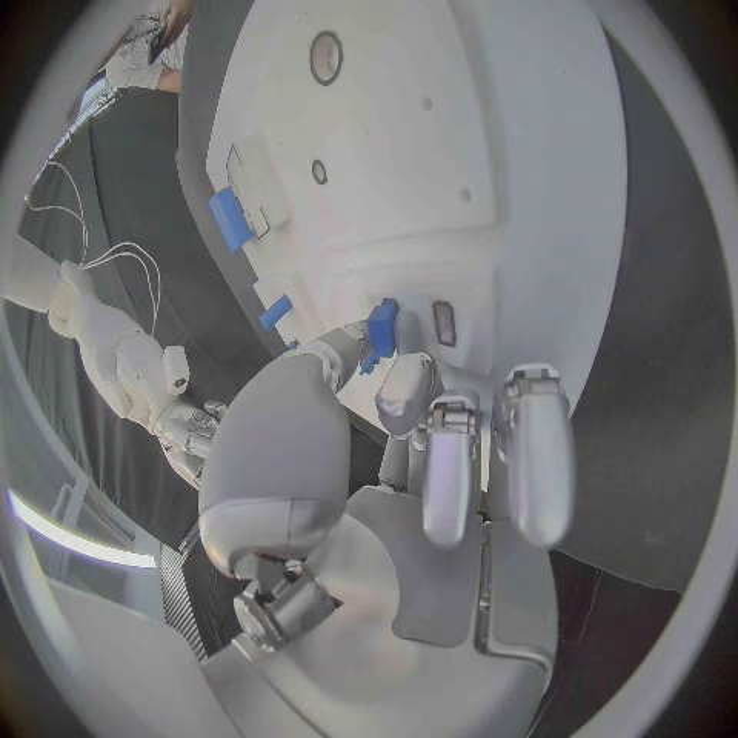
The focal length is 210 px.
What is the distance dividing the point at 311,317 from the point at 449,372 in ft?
0.48

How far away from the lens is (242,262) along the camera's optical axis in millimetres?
314

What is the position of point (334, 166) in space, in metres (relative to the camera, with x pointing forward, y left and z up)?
(0.088, 0.020, 0.086)

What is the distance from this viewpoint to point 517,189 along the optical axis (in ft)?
0.17

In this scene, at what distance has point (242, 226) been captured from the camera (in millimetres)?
187

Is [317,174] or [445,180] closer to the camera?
[445,180]

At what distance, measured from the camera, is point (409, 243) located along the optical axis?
0.10m

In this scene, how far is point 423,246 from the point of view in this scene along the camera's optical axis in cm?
9.4

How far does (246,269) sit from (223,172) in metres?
0.16

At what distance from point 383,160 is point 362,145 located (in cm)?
1.3

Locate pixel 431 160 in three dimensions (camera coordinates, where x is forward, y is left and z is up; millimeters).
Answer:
(61, -22, 63)

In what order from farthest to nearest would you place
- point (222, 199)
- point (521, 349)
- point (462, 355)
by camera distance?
point (222, 199) > point (462, 355) > point (521, 349)

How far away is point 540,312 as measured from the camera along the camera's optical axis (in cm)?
7.2

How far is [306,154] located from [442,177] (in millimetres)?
84

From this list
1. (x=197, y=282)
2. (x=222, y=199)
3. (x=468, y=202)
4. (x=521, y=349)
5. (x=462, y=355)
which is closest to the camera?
(x=468, y=202)

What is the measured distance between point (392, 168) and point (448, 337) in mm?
73

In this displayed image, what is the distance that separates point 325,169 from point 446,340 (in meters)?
0.10

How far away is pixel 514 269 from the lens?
7.1cm

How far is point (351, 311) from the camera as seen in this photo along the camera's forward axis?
164 millimetres

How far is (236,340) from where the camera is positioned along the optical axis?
900 millimetres

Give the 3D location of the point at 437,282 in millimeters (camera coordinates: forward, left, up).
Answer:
(94, -31, 35)

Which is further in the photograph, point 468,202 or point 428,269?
point 428,269

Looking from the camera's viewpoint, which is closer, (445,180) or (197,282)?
(445,180)
